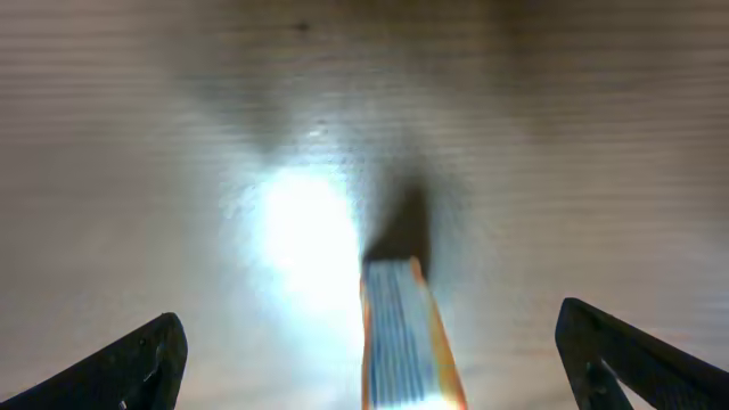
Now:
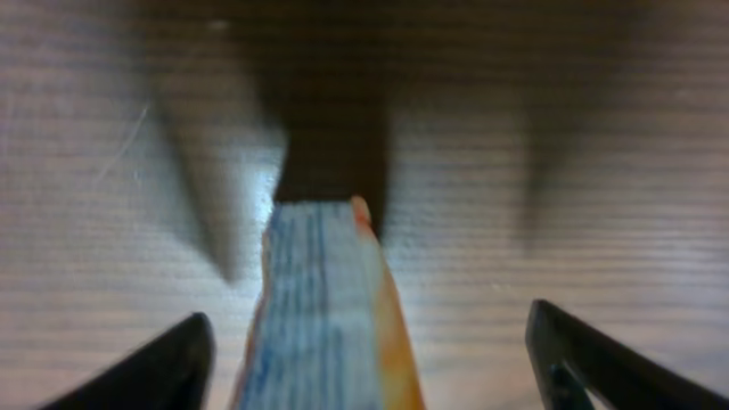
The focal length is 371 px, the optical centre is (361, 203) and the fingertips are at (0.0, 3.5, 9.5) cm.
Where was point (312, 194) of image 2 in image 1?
[385, 251]
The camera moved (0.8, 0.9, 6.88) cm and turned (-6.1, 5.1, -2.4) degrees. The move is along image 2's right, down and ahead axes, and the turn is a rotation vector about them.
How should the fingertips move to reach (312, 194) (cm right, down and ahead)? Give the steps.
Same point in image 1: (385, 251)
Lens distortion: small
Without the rotation = (385, 251) rotated by (6.1, -5.1, 2.4) degrees = (351, 211)
Disparity in x = 351 - 312 = 39 px
Pixels from centre = 351 - 361 = -10 px
Depth = (focal length * move right - pixels from centre * move ahead) / disparity = (371 * 0.8 - (-10) * 6.88) / 39 = (296.8 - (-68.8)) / 39 = 365.6 / 39 = 9.4 cm
Right of the camera = (x - centre x) * depth / focal length = (312 - 361) * 9.4 / 371 = -1.2 cm
Down from the camera = (y - centre y) * depth / focal length = (194 - 203) * 9.4 / 371 = -0.2 cm
From the fingertips = (right, down, depth) - fingertips = (-1.2, -0.2, 9.4) - (0.0, 3.5, 9.5) = (-1.2, -3.7, -0.1) cm
Would the fingertips close on that exact spot? no
